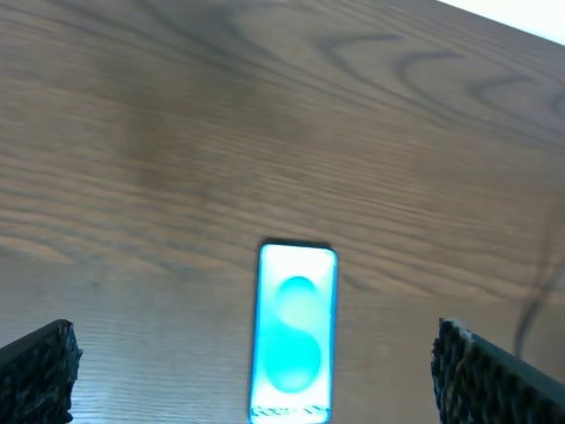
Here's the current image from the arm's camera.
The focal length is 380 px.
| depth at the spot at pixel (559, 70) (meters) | 0.527 |
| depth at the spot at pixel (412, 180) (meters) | 0.419 |
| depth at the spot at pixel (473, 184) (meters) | 0.448 |
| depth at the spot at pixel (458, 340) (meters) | 0.093 |
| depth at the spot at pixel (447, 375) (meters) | 0.098 |
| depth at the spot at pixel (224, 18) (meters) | 0.366 |
